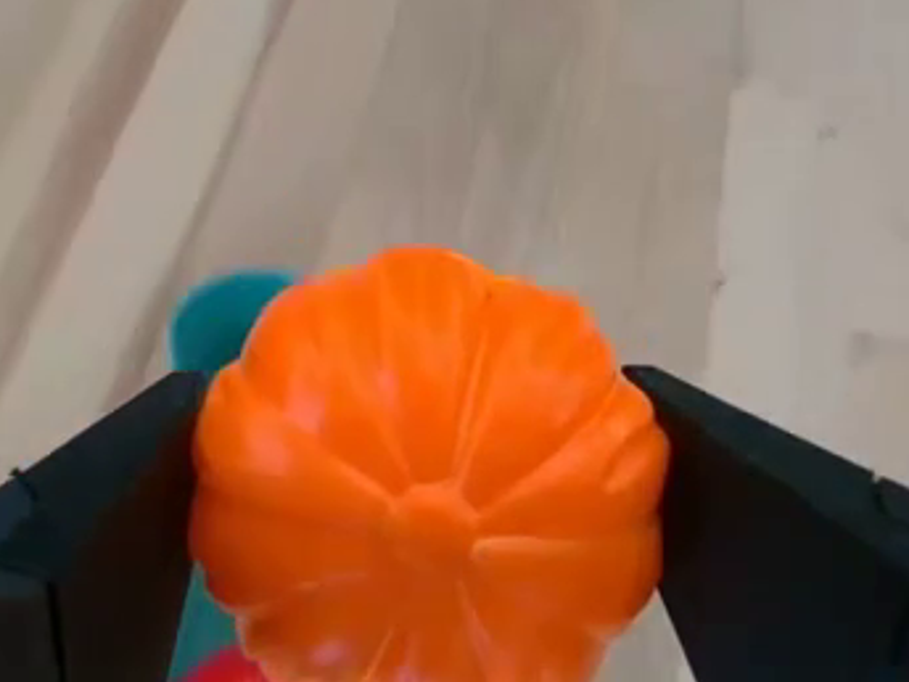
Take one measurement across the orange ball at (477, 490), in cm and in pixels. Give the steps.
Actual span ≈ 4.7 cm
Endpoints: (195, 479), (662, 498)
Span in the image = √((662 − 195)² + (498 − 479)²) = 467 px
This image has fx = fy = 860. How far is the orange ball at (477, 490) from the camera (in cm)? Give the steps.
Distance = focal length × actual span ÷ span in the image = 860 × 4.7 ÷ 467 = 8.7 cm
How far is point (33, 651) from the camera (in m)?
0.06
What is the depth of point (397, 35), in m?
0.37
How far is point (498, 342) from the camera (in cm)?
8.6
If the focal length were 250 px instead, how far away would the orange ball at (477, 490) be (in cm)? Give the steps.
Distance = focal length × actual span ÷ span in the image = 250 × 4.7 ÷ 467 = 2.5 cm
